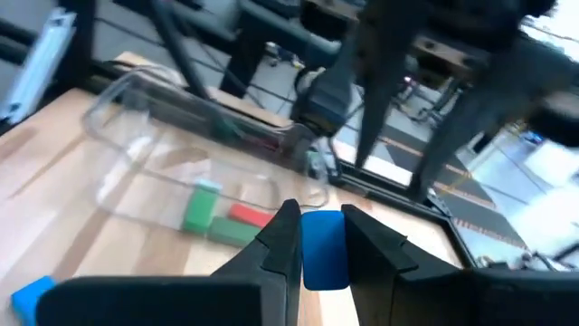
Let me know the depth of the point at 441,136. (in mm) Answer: 133
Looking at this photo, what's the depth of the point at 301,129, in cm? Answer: 50.3
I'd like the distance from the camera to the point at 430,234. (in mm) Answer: 590
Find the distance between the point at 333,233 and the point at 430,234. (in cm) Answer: 56.9
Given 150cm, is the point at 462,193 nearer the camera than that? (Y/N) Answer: N
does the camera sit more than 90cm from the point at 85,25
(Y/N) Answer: N
